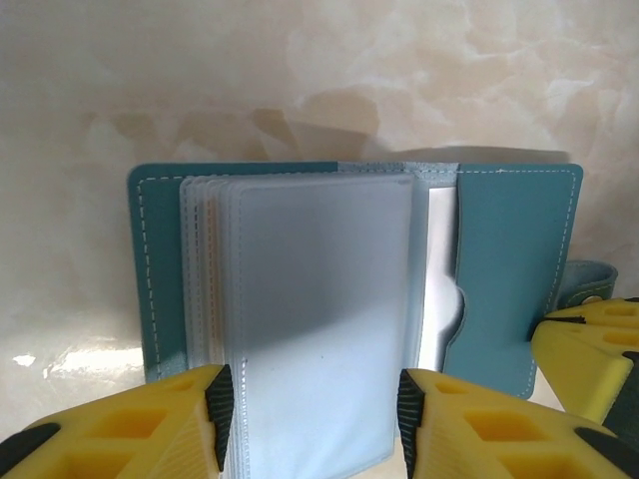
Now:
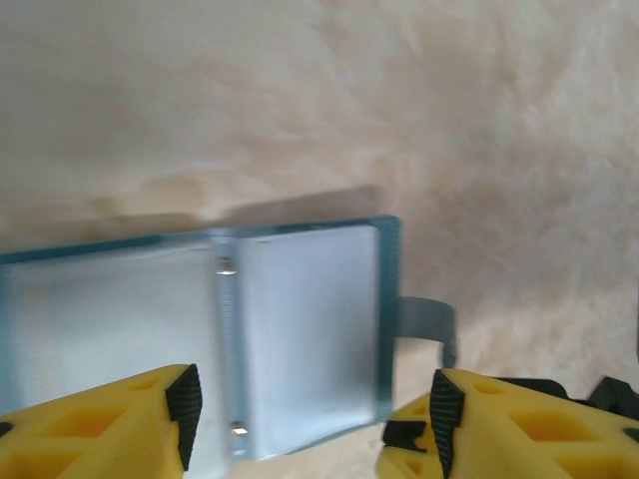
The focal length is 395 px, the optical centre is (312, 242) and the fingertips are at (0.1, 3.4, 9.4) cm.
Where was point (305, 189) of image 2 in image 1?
[488, 124]
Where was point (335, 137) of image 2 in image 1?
[533, 61]
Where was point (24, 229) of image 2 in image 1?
[186, 138]
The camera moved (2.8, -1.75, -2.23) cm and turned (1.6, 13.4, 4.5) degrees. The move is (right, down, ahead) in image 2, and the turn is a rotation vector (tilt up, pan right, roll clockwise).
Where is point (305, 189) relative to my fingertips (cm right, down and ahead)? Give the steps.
Same point in image 1: (488, 124)
Lens distortion: small
With the camera's turn undone = (488, 124) rotated by (-1.6, -13.4, -4.5) degrees = (377, 135)
Parallax in x = 377 - 305 = 72 px
Pixels from centre = 377 - 312 = 65 px
Depth = (focal length · move right - pixels from centre · move ahead) / parallax = (395 · 2.8 - 65 · (-2.23)) / 72 = (1106 - (-144.95)) / 72 = 1250.95 / 72 = 17.4 cm
Right of the camera = (x - centre x) · depth / focal length = (305 - 312) · 17.4 / 395 = -0.3 cm
Down from the camera = (y - centre y) · depth / focal length = (189 - 242) · 17.4 / 395 = -2.3 cm
From the fingertips = (right, down, depth) - fingertips = (-0.3, -2.3, 17.4) - (0.1, 3.4, 9.4) = (-0.4, -5.7, 8.0) cm
Between the fingers? no
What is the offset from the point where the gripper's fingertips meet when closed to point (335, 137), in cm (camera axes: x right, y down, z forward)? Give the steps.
Same point in image 1: (533, 61)
Lens distortion: small
With the camera's turn undone = (533, 61) rotated by (-1.6, -13.4, -4.5) degrees = (410, 78)
Parallax in x = 410 - 335 = 75 px
Pixels from centre = 410 - 312 = 98 px
Depth = (focal length · move right - pixels from centre · move ahead) / parallax = (395 · 2.8 - 98 · (-2.23)) / 75 = (1106 - (-218.54)) / 75 = 1324.54 / 75 = 17.7 cm
Right of the camera = (x - centre x) · depth / focal length = (335 - 312) · 17.7 / 395 = 1.0 cm
Down from the camera = (y - centre y) · depth / focal length = (137 - 242) · 17.7 / 395 = -4.7 cm
From the fingertips = (right, down, depth) - fingertips = (1.0, -4.7, 17.7) - (0.1, 3.4, 9.4) = (0.9, -8.1, 8.3) cm
Between the fingers? no
